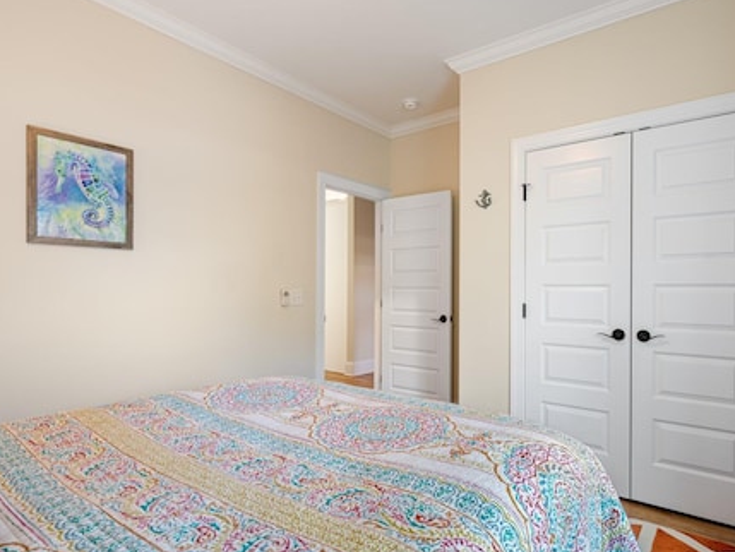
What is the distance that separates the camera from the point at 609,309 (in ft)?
7.77

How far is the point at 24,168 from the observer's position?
2.21 meters

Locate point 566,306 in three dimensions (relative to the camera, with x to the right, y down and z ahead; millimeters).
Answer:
(1244, 191, 2536)

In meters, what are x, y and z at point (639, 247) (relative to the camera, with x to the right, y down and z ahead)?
(1.54, -0.16, 2.27)

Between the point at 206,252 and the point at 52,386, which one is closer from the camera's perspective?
the point at 52,386

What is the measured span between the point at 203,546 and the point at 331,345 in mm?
5644

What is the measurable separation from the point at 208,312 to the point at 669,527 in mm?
2911

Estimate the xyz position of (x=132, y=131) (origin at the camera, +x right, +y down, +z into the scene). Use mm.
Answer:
(-1285, -793, 2589)

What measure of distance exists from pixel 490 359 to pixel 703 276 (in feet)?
4.30

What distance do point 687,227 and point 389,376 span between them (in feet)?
8.89

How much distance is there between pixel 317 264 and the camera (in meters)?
3.58

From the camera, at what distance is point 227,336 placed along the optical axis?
297 cm

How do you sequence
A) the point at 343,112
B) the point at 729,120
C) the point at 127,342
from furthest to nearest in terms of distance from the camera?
1. the point at 343,112
2. the point at 127,342
3. the point at 729,120

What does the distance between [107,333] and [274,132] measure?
178cm

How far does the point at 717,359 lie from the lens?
2.02 m

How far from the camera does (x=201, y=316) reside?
2.84 meters

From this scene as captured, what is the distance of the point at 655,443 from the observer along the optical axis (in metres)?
2.18

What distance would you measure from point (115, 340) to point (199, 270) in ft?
2.05

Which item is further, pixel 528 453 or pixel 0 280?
pixel 0 280

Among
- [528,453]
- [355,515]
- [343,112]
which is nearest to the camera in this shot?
[355,515]

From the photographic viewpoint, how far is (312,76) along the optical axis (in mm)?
3346

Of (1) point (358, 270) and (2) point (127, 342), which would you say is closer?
(2) point (127, 342)

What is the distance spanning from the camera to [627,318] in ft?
7.54
